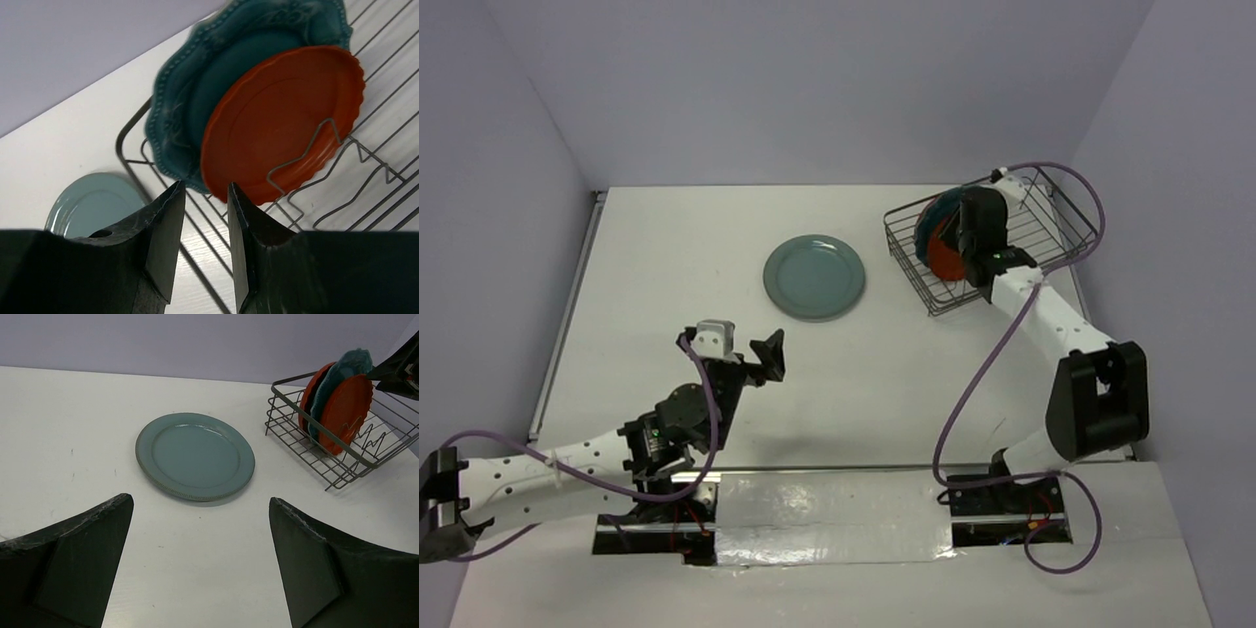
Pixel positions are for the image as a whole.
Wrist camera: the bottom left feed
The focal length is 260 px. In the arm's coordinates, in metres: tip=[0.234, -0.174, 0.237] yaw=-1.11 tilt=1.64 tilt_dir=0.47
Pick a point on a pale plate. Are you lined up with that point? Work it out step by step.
Pale plate: at (195, 456)
Going straight down, the gripper lands at: (160, 610)
Gap right in the image ≈ 0.027 m
Gap up in the image ≈ 0.260 m
Image right, in the arm's axes = (cos(yaw), sin(yaw)) = (cos(-1.11), sin(-1.11)) = (0.445, -0.896)
Image up, in the arm's axes = (-sin(yaw), cos(yaw)) = (0.896, 0.445)
Move = gap right * image right + gap up * image up = 0.027 * (0.445, -0.896) + 0.260 * (0.896, 0.445) = (0.245, 0.092) m
Goal = tip + move = (0.234, -0.174) + (0.245, 0.092) = (0.479, -0.082) m
Length of the move = sqrt(0.245^2 + 0.092^2) = 0.262 m
Lined up (within 0.02 m)? 0.262 >= 0.02, so no
